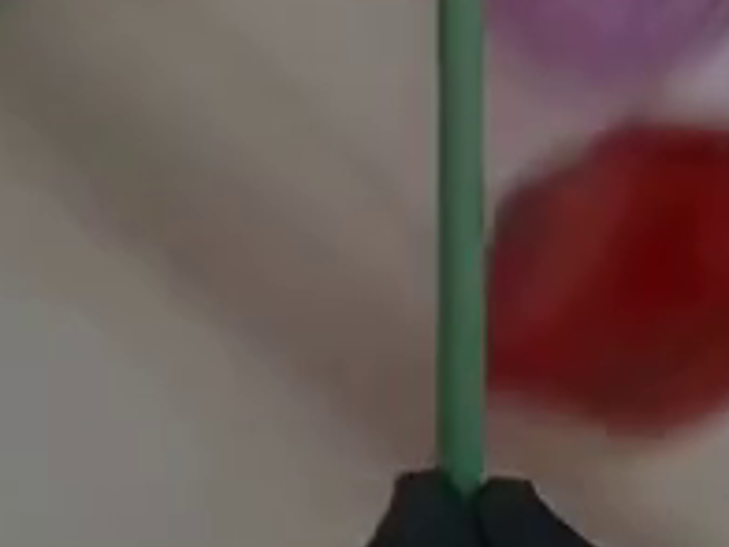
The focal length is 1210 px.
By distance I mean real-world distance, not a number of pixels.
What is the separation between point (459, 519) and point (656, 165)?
0.150 metres

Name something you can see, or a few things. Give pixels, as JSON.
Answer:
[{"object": "thin green stem", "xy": [455, 91]}]

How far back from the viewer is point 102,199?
0.273 metres

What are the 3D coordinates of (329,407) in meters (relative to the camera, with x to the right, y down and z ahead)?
(-0.008, 0.030, 0.272)

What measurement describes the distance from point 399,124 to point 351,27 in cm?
2.7

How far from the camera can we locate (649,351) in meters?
0.240

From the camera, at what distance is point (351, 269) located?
0.927ft

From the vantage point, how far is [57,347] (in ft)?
0.859

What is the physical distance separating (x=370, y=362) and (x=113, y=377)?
0.058 meters

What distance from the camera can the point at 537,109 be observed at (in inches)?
12.03

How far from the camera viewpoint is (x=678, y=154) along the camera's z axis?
0.740ft

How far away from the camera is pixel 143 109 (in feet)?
0.924

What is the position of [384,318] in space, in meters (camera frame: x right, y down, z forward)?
(0.005, 0.011, 0.281)

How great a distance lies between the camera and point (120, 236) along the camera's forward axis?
0.893 ft

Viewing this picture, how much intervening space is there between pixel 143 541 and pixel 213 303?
0.055 meters
